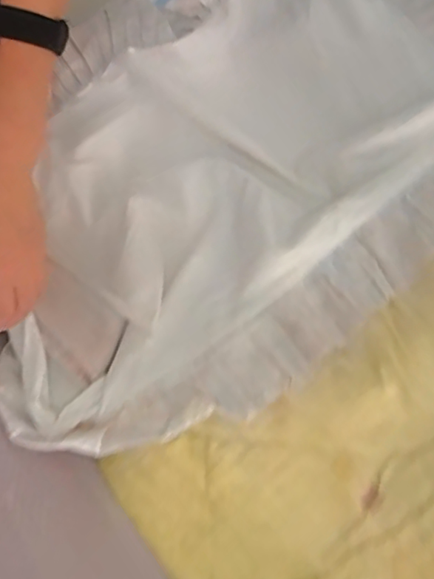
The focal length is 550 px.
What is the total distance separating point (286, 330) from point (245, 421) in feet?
0.33

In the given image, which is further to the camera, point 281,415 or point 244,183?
point 244,183

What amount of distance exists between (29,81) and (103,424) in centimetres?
34.6

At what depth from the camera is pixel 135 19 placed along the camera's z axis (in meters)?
0.67

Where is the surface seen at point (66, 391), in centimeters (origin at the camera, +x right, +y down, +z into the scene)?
(-15.5, 9.9, 58.9)

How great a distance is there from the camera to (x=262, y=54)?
0.67 metres

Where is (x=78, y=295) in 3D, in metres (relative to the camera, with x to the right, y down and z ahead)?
(-0.155, 0.003, 0.621)

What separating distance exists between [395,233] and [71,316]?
0.37m

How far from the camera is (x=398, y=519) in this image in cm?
60.6

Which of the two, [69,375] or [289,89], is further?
[289,89]

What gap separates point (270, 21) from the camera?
659mm

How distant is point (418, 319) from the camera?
60.3cm

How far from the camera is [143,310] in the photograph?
61.7cm

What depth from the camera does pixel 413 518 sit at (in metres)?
0.61

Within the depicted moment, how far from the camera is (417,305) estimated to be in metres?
0.60

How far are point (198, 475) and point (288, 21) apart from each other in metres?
0.53

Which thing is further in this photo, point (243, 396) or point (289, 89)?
point (289, 89)

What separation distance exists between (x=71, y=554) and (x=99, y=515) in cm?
4.4

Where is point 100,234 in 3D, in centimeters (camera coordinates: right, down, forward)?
(-13.8, -6.7, 64.1)

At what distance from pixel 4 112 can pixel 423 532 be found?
21.66 inches

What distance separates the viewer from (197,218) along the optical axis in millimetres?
664
